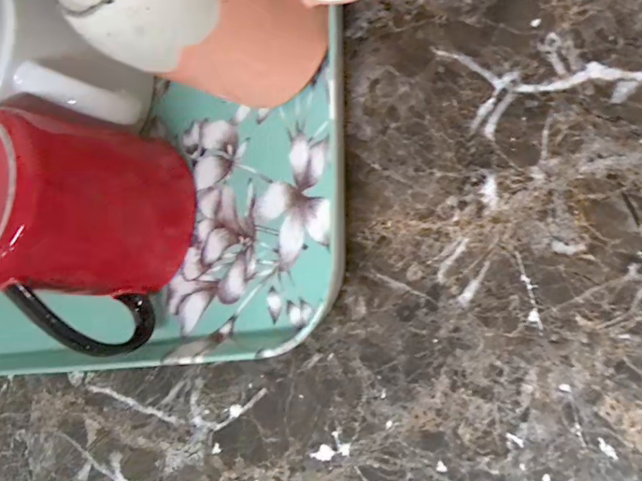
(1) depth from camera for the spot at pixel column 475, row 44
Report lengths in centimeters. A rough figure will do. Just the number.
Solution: 30
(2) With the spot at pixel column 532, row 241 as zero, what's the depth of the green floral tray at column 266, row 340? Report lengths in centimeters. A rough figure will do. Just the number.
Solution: 9
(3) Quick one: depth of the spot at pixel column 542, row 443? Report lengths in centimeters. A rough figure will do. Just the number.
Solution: 25
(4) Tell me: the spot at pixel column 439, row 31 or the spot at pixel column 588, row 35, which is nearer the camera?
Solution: spot at pixel column 588, row 35
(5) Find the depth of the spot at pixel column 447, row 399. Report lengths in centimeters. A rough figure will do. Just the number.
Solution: 29
